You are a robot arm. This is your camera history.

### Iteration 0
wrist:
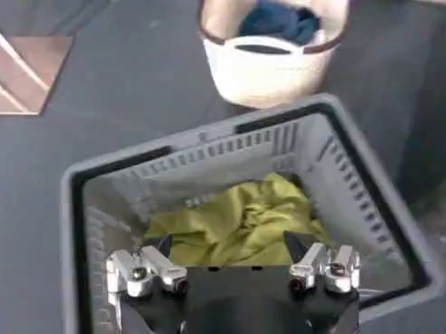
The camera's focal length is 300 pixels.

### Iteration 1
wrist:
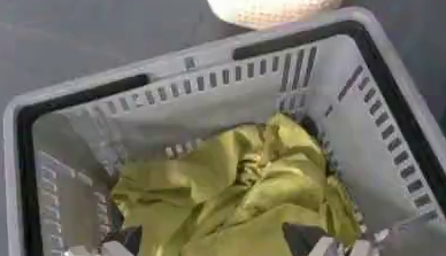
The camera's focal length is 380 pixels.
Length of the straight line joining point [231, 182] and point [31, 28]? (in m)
The 3D distance between point [231, 182] and point [31, 28] comes to 0.534 m.
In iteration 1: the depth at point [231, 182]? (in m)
The range from the camera to point [231, 182] is 0.515 m.
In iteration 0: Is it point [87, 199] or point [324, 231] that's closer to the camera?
Out of point [87, 199] and point [324, 231], closest to the camera is point [87, 199].
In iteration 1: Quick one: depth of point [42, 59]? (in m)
The camera depth at point [42, 59] is 0.707 m.
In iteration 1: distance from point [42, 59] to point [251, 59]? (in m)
Between point [42, 59] and point [251, 59], the distance is 0.461 m.
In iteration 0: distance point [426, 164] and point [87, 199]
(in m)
Straight-line distance, point [426, 164] to point [87, 199]: 0.661 m.
